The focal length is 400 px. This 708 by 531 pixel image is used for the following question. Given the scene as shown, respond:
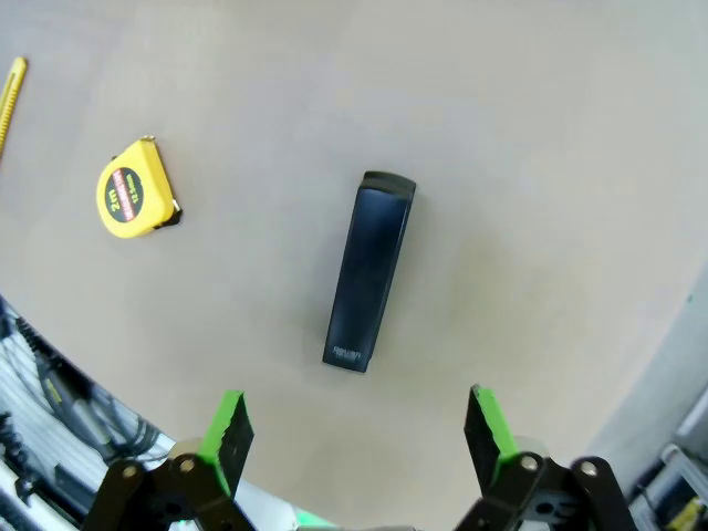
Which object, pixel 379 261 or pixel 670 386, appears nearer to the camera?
pixel 379 261

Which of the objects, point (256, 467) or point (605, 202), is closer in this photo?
point (605, 202)

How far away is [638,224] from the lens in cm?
23.1

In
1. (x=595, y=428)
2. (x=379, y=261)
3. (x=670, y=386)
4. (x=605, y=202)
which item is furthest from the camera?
(x=670, y=386)

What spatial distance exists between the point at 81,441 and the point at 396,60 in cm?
69.9

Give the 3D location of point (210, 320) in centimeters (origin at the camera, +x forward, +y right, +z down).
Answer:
(28.0, -10.5, 3.3)

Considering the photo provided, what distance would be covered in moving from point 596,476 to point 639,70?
0.903 feet

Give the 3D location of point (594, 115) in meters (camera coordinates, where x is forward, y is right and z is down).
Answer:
(0.220, 0.161, -0.107)

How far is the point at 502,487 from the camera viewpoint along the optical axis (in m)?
0.081

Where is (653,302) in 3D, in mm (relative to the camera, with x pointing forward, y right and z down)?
(241, 222, 20)

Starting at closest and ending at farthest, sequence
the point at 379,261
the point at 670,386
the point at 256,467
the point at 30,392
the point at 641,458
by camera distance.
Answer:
the point at 379,261 → the point at 256,467 → the point at 30,392 → the point at 670,386 → the point at 641,458

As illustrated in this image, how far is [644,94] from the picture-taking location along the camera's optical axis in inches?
8.30

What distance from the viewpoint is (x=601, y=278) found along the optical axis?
243mm

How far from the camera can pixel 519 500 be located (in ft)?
0.249

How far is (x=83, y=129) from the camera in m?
0.261

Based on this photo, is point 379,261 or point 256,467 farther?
point 256,467

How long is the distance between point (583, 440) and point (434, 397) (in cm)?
13.7

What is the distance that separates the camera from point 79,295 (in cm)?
29.3

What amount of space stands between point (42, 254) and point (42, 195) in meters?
0.055

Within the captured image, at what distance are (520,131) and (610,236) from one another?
0.095 metres

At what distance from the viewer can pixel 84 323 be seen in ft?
0.977

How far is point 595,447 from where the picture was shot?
47.37 inches

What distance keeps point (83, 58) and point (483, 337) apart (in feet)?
1.277
